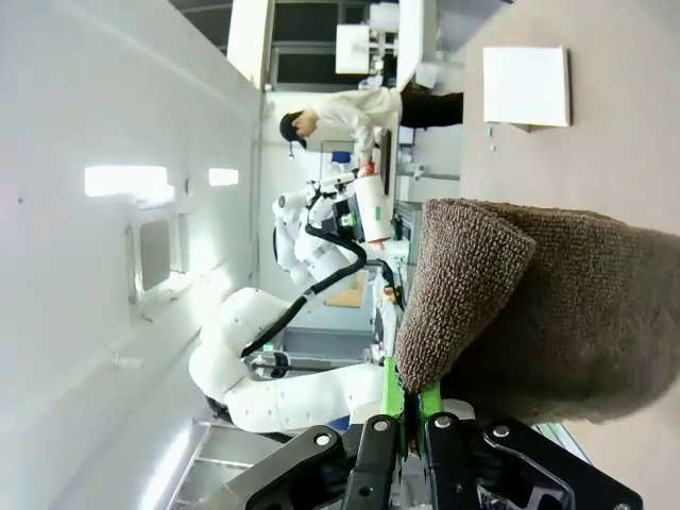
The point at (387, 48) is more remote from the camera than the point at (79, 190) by 2.59 metres.
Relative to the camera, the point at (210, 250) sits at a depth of 4.07 metres.
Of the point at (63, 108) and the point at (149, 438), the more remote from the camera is the point at (149, 438).
